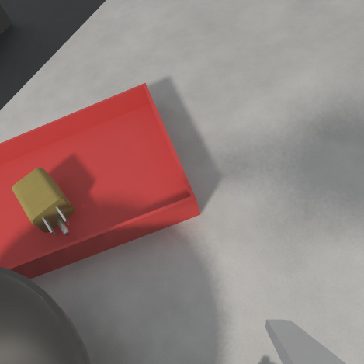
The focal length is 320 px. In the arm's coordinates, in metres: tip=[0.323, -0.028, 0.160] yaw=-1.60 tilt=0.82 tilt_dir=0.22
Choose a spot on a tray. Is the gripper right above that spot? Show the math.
Tray: at (91, 170)
Going straight down, the gripper lands at: (173, 348)
Error right in the picture ≈ -0.065 m
Error up in the picture ≈ 0.139 m
Picture right, in the arm's axes = (cos(yaw), sin(yaw)) = (cos(-1.60), sin(-1.60)) = (-0.029, -1.000)
Picture up, in the arm's axes = (-sin(yaw), cos(yaw)) = (1.000, -0.029)
Move = error right * picture right + error up * picture up = -0.065 * (-0.029, -1.000) + 0.139 * (1.000, -0.029) = (0.141, 0.061) m
Target = tip + move = (0.323, -0.028) + (0.141, 0.061) = (0.464, 0.033) m
Distance to move = sqrt(0.141^2 + 0.061^2) = 0.154 m
Lined up (within 0.02 m)? 0.154 >= 0.02, so no
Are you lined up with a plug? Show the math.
Plug: at (43, 201)
Going straight down, the gripper lands at: (173, 348)
Error right in the picture ≈ -0.089 m
Error up in the picture ≈ 0.097 m
Picture right, in the arm's axes = (cos(yaw), sin(yaw)) = (cos(-1.60), sin(-1.60)) = (-0.029, -1.000)
Picture up, in the arm's axes = (-sin(yaw), cos(yaw)) = (1.000, -0.029)
Move = error right * picture right + error up * picture up = -0.089 * (-0.029, -1.000) + 0.097 * (1.000, -0.029) = (0.100, 0.086) m
Target = tip + move = (0.323, -0.028) + (0.100, 0.086) = (0.423, 0.058) m
Distance to move = sqrt(0.100^2 + 0.086^2) = 0.132 m
Lined up (within 0.02 m)? 0.132 >= 0.02, so no
